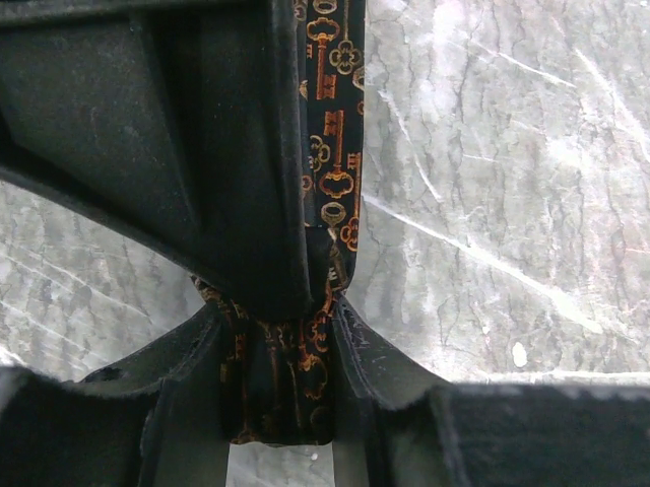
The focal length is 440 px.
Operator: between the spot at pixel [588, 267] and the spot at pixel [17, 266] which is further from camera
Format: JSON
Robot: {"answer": "spot at pixel [588, 267]"}
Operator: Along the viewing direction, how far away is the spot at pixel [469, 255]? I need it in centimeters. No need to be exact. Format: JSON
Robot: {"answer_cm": 16}
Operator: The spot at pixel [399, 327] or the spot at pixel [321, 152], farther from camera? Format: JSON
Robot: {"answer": "spot at pixel [399, 327]"}
